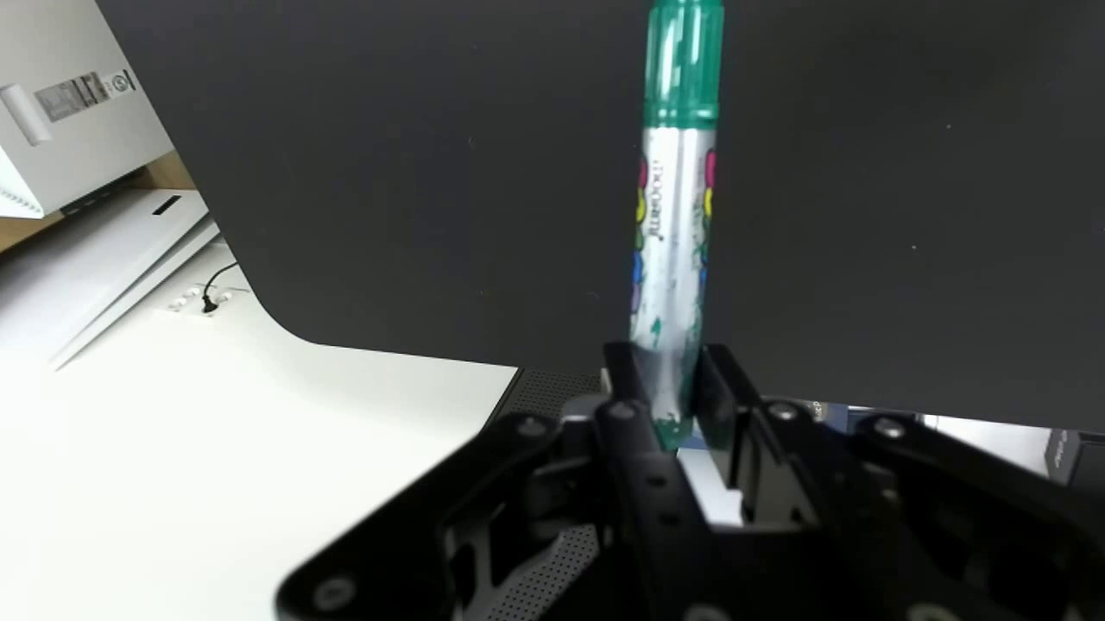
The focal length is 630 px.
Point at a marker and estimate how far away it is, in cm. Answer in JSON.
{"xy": [658, 298], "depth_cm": 16.1}
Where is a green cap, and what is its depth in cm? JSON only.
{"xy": [680, 67], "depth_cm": 14.9}
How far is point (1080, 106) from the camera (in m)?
0.290
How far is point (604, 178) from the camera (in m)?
0.400
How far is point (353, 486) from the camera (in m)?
0.994
